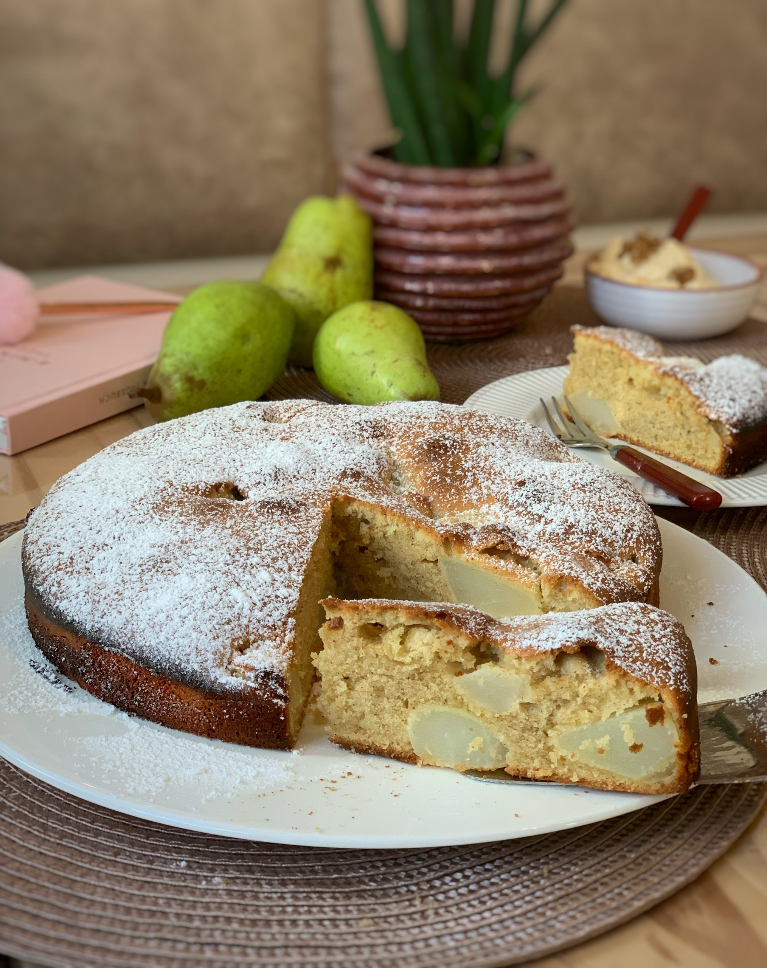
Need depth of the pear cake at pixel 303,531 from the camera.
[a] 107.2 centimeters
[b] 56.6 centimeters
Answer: b
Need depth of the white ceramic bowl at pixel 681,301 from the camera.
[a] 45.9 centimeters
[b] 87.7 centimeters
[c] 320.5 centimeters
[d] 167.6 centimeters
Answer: b
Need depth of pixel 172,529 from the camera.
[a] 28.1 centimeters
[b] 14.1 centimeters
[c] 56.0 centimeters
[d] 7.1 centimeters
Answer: c
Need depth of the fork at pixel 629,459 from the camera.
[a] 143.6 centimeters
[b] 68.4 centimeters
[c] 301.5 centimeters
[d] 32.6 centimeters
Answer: b
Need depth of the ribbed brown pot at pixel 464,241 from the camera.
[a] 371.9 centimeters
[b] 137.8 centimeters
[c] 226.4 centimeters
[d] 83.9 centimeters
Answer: d
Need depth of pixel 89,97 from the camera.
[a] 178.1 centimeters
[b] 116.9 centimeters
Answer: b
